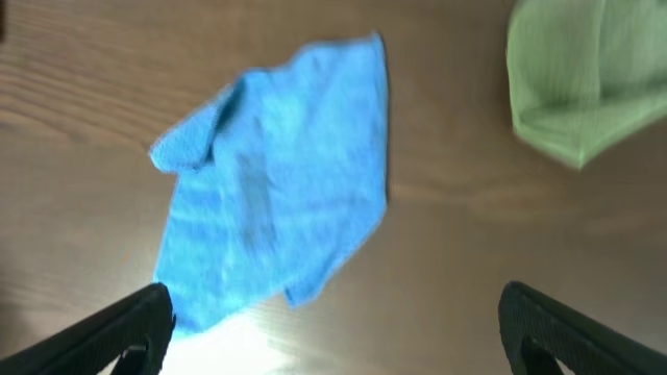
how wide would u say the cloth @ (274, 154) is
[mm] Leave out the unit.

233

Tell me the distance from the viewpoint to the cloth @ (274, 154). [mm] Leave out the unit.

340

